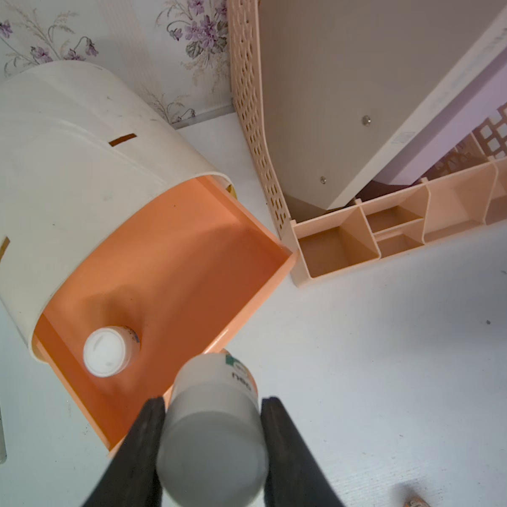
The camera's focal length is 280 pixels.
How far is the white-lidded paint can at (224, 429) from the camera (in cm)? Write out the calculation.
True span ≈ 2.6 cm
Edges: (162, 429), (263, 429)
Span in the image = 263 - 162 = 101 px
Depth = focal length × true span / span in the image = 280 × 2.6 / 101 = 7.2 cm
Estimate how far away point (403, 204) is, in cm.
37.5
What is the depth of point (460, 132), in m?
0.248
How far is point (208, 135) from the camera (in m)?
0.487
